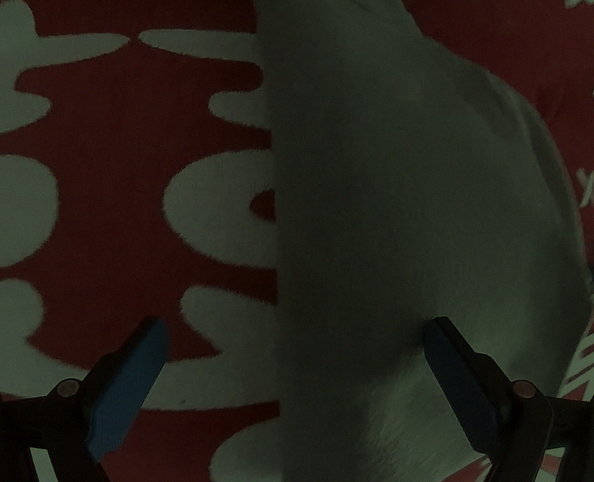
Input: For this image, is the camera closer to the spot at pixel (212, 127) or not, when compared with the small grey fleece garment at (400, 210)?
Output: No.
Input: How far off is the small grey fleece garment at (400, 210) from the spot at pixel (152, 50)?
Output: ~0.142 meters
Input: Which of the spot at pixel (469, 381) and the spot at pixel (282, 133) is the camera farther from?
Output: The spot at pixel (282, 133) is more distant.
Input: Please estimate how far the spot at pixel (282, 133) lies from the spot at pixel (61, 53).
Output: Straight line: 0.137 meters.
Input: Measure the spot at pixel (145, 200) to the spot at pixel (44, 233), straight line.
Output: Around 0.050 meters, point to point.
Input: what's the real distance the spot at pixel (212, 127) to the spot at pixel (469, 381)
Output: Looks like 0.143 meters.
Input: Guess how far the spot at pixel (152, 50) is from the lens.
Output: Estimated at 0.135 meters.
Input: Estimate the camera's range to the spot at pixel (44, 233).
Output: Estimated at 0.111 meters.
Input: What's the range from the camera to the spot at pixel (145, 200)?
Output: Looks like 0.129 meters.
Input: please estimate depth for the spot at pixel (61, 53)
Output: The depth is 0.123 meters.
